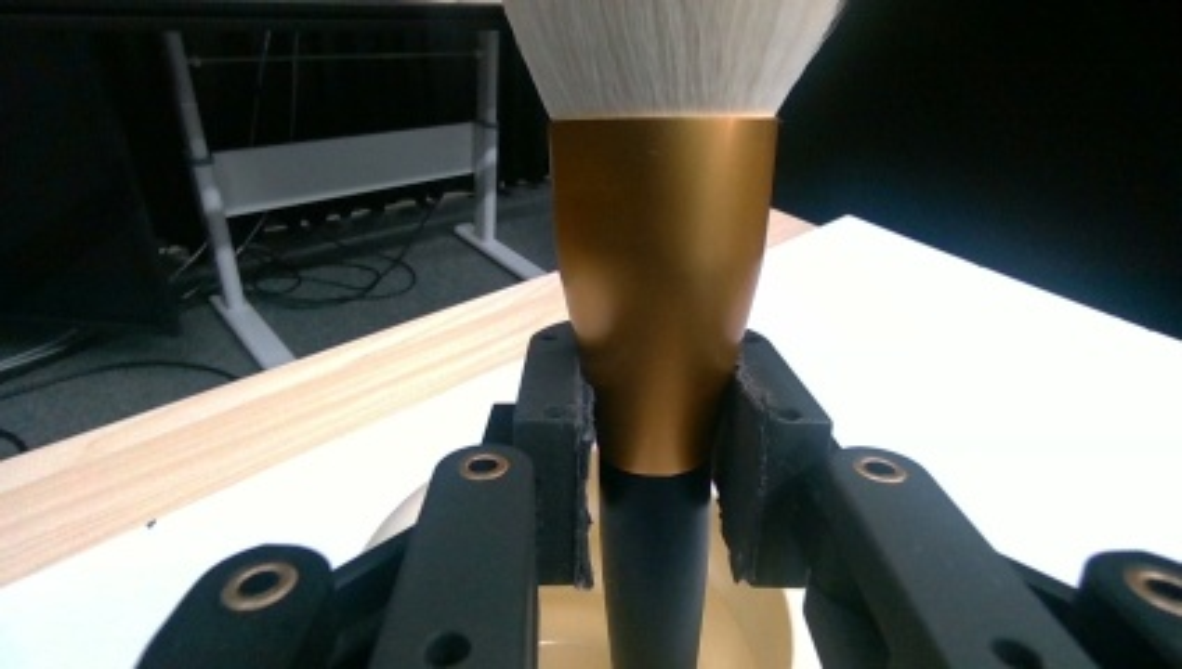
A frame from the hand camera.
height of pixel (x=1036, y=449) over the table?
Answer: 0.000 meters
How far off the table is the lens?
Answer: 0.205 meters
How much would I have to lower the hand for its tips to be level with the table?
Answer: 0.139 meters
